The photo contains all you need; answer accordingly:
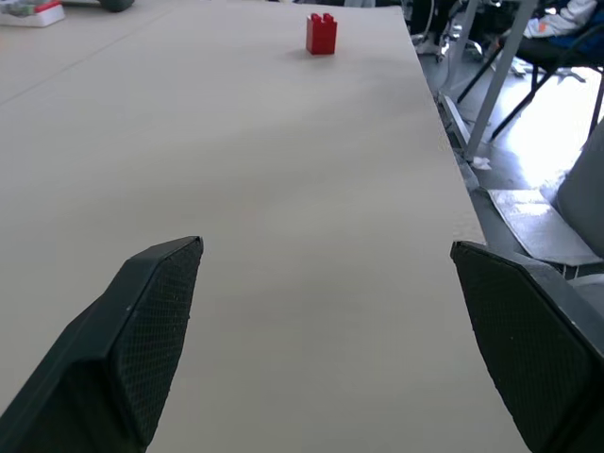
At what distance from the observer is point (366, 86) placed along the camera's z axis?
384 millimetres

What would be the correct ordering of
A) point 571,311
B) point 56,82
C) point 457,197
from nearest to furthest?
point 571,311 → point 457,197 → point 56,82

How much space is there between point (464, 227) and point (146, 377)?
0.648ft

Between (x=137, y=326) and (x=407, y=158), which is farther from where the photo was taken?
(x=407, y=158)

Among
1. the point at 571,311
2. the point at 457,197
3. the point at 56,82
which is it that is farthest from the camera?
the point at 56,82

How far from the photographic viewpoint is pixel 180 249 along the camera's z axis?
0.09 meters

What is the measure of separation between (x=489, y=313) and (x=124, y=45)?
1.832ft

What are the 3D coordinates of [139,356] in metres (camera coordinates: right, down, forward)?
(-0.028, 0.022, 0.064)

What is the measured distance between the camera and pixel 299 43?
491 mm

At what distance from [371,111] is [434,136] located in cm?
6.4

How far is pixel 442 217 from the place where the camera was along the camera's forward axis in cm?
22.4

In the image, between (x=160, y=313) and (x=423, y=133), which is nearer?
(x=160, y=313)

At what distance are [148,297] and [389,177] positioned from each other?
0.21 metres

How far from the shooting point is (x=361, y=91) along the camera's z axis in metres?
0.37

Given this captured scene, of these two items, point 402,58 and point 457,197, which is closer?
point 457,197

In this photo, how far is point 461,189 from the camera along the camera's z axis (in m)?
0.25

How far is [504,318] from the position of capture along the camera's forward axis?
7.6 centimetres

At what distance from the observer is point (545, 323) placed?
65 mm

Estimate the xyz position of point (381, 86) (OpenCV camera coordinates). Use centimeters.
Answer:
(8.2, -14.7, 38.4)

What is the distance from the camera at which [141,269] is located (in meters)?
0.07

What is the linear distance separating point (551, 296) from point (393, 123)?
277 mm

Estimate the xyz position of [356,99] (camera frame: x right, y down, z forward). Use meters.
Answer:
(0.052, -0.124, 0.359)
